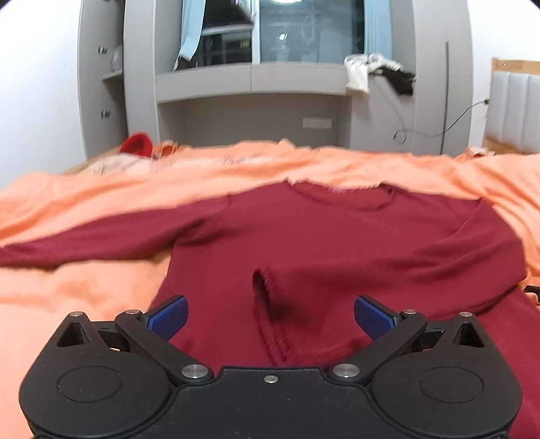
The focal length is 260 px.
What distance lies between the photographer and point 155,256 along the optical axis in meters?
0.28

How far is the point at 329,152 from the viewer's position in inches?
43.49

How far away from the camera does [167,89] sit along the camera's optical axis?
159.2 cm

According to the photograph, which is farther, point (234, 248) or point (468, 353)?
point (234, 248)

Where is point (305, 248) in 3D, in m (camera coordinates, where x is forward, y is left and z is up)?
(0.280, -0.039, -0.031)

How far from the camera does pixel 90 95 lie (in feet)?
4.79

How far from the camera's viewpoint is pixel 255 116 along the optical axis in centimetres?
215.0

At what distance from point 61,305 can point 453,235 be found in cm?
46.5

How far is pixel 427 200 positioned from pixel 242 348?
0.37 metres

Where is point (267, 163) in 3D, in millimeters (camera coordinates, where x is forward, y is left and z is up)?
(550, 5, 120)

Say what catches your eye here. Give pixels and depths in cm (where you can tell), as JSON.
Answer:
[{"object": "orange bed cover", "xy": [78, 204], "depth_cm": 41.3}, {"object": "padded headboard", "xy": [512, 108]}, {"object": "bright red cloth", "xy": [136, 144], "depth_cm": 110.5}]

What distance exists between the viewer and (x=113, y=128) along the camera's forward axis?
5.948 feet

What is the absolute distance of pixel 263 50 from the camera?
84.18 inches

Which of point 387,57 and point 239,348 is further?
point 387,57

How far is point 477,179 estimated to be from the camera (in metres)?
0.47

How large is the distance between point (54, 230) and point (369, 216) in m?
0.51

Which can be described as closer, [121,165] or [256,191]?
[256,191]

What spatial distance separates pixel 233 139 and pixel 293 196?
200.3cm
